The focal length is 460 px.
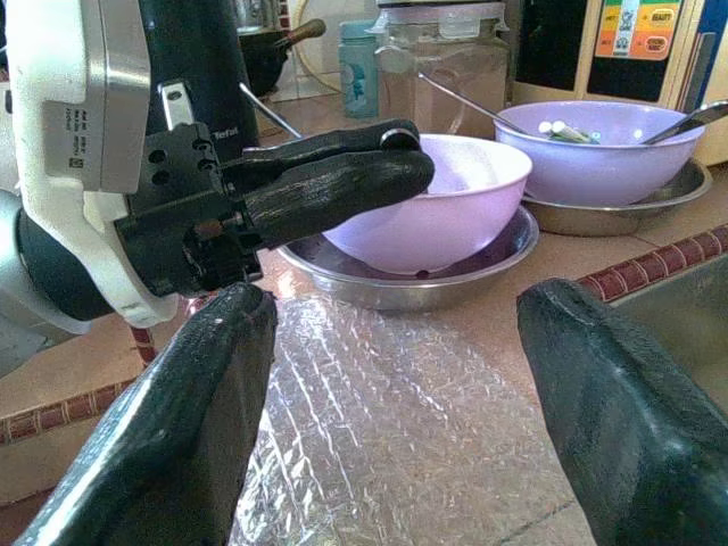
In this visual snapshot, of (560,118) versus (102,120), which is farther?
(560,118)

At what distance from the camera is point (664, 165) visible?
30.2 cm

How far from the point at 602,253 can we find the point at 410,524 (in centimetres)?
23.2

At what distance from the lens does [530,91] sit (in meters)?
0.50

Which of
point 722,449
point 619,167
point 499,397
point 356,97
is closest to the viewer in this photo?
point 722,449

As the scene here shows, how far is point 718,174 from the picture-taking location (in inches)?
15.55

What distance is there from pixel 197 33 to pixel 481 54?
10.28 inches

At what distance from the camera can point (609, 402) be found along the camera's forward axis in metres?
0.07

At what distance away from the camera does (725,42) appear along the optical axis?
0.33m

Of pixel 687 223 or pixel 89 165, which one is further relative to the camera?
pixel 687 223

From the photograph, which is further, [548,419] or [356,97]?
[356,97]

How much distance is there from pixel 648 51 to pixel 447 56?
0.17 meters

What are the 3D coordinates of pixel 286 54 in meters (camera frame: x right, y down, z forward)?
(-0.106, -0.288, 0.614)

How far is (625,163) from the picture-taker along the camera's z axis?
29.8 centimetres

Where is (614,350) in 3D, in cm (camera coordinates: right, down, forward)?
(3.7, 1.2, 6.7)

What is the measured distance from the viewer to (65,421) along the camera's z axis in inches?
14.20

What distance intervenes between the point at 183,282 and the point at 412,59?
36.8 centimetres

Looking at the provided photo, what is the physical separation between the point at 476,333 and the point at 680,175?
0.747ft

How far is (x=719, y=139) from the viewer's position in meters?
0.37

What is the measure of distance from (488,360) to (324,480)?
97 mm

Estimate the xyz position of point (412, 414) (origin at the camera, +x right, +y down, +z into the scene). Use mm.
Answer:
(20, 62, 193)

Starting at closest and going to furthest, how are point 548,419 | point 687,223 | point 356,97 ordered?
point 548,419, point 687,223, point 356,97

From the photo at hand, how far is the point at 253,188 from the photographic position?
18.0 centimetres
